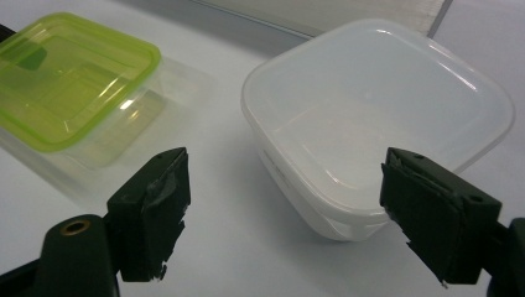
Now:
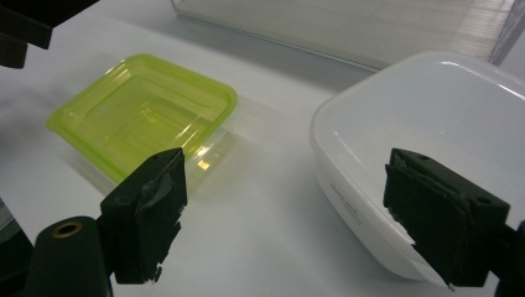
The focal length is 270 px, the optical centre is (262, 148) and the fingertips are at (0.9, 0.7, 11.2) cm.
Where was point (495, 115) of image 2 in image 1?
[425, 86]
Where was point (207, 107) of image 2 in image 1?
[130, 66]
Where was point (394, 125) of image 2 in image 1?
[328, 94]
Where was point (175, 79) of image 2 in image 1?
[98, 41]
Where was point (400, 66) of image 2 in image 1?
[335, 33]
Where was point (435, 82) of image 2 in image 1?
[369, 50]
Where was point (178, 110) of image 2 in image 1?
[101, 71]
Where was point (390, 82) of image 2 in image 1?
[324, 49]
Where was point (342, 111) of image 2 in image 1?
[274, 78]
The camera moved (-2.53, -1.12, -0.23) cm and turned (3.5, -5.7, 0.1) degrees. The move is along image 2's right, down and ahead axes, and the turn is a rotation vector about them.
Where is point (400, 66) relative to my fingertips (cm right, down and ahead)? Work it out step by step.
In image 1: (335, 33)
Lens distortion: small
Without the rotation = (335, 33) rotated by (-3.5, 5.7, -0.1) degrees = (362, 49)
Shift in x = 362 − 400 = -38 px
Pixels from centre = 362 − 262 = 100 px
Depth = (focal length × move right − pixels from centre × move ahead) ÷ shift = (270 × (-2.53) − 100 × (-0.23)) ÷ (-38) = (-683.1 − (-23)) ÷ (-38) = -660.1 ÷ (-38) = 17.4 cm
Right of the camera = (x − centre x) × depth ÷ focal length = (400 − 262) × 17.4 ÷ 270 = 8.9 cm
Down from the camera = (y − centre y) × depth ÷ focal length = (66 − 148) × 17.4 ÷ 270 = -5.3 cm
Offset = (right, down, depth) − fingertips = (8.9, -5.3, 17.4) − (0.9, 0.7, 11.2) = (8.0, -6.0, 6.2) cm
Would the fingertips close on that exact spot? no
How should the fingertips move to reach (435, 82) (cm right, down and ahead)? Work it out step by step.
In image 1: (369, 50)
Lens distortion: small
Without the rotation = (369, 50) rotated by (-3.5, 5.7, -0.1) degrees = (399, 64)
Shift in x = 399 − 435 = -36 px
Pixels from centre = 399 − 262 = 137 px
Depth = (focal length × move right − pixels from centre × move ahead) ÷ shift = (270 × (-2.53) − 137 × (-0.23)) ÷ (-36) = (-683.1 − (-31.51)) ÷ (-36) = -651.59 ÷ (-36) = 18.1 cm
Right of the camera = (x − centre x) × depth ÷ focal length = (435 − 262) × 18.1 ÷ 270 = 11.6 cm
Down from the camera = (y − centre y) × depth ÷ focal length = (82 − 148) × 18.1 ÷ 270 = -4.4 cm
Offset = (right, down, depth) − fingertips = (11.6, -4.4, 18.1) − (0.9, 0.7, 11.2) = (10.7, -5.1, 6.9) cm
Would the fingertips close on that exact spot? no
